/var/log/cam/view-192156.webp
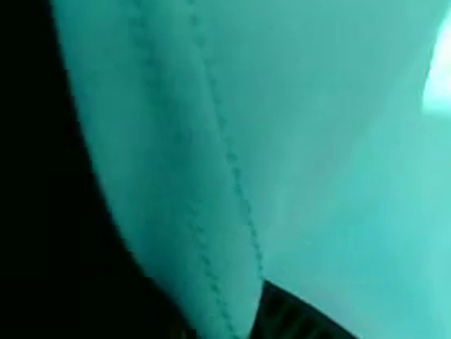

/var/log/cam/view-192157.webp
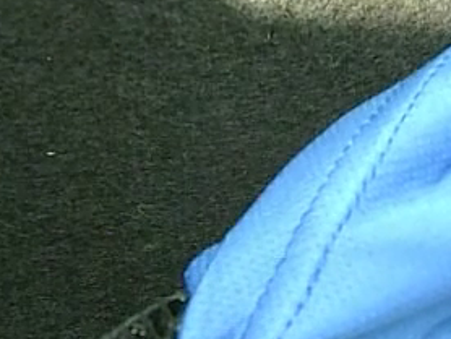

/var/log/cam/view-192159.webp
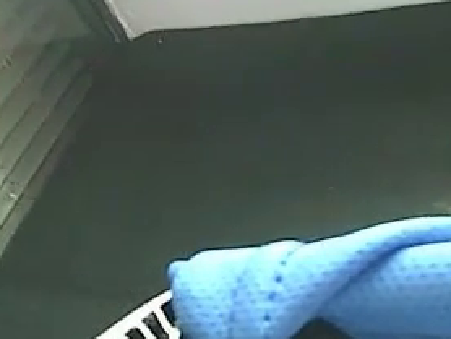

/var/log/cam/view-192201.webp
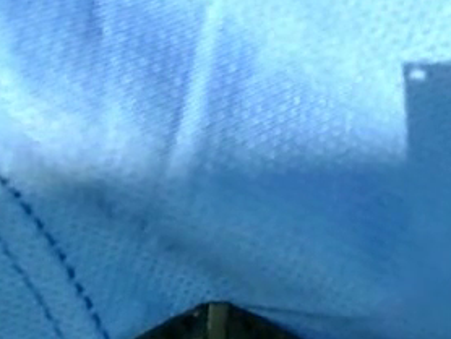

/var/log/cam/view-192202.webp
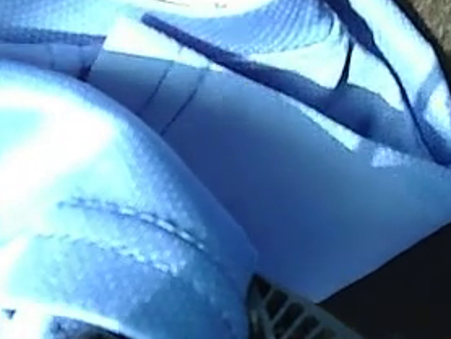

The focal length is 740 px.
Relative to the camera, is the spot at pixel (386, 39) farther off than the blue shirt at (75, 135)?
yep
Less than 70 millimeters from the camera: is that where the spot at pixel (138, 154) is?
nope
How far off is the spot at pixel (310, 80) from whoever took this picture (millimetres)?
153
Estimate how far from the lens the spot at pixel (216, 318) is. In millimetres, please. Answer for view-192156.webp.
120
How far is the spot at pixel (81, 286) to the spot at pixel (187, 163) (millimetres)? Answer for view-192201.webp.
27
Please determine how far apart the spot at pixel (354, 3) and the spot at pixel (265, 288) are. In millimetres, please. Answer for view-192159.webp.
608
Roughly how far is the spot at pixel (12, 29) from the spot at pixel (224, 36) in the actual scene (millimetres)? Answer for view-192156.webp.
33
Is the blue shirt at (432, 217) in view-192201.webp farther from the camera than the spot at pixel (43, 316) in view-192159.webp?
nope
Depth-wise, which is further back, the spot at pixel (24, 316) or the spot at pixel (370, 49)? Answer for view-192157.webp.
spot at pixel (24, 316)
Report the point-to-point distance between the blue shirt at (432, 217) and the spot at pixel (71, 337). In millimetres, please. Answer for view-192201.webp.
63
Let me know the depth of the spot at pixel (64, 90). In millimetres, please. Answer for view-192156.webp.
126
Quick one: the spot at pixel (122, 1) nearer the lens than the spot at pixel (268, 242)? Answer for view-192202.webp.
yep
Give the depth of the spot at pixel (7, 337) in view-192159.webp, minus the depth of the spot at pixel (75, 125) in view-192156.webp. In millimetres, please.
453
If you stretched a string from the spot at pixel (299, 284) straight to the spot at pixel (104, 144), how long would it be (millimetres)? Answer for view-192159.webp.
609
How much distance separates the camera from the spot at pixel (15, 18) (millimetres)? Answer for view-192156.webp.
117
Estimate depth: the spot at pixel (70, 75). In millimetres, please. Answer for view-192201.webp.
116
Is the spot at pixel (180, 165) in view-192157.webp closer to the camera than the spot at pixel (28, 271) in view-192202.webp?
nope
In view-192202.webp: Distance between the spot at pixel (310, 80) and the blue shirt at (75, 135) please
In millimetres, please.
54
